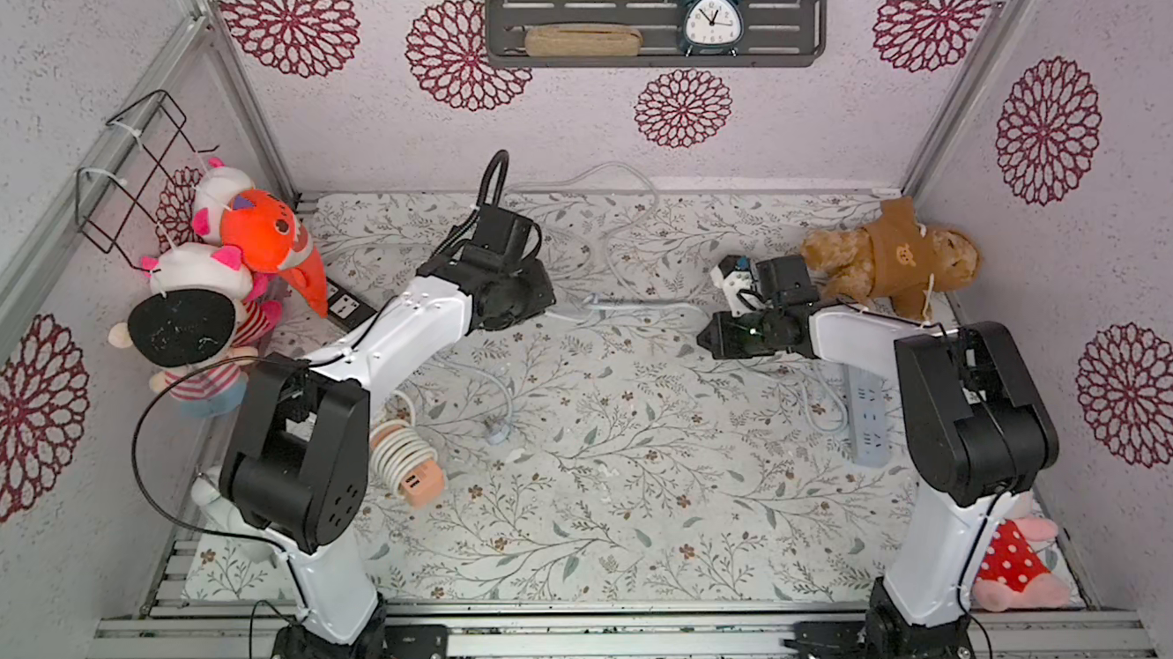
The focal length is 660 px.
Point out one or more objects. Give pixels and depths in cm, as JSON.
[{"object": "tan pouch on shelf", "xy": [542, 40], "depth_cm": 89.6}, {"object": "teal alarm clock", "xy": [704, 27], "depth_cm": 91.7}, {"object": "orange fish plush toy", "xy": [266, 235], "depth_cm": 90.6}]
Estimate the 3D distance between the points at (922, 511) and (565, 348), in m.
0.550
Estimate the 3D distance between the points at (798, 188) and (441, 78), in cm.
70.4
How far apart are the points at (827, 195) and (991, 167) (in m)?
0.271
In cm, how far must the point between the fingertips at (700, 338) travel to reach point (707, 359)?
3.8
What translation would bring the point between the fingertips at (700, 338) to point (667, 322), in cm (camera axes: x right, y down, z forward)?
-4.3, -1.9, 5.1
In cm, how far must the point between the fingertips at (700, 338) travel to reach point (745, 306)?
11.3
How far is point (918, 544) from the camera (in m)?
0.611
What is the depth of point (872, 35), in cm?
104.2
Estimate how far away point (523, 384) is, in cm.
99.0
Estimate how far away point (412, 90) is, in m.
1.107
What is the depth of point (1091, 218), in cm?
86.5
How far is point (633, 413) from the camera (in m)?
0.959
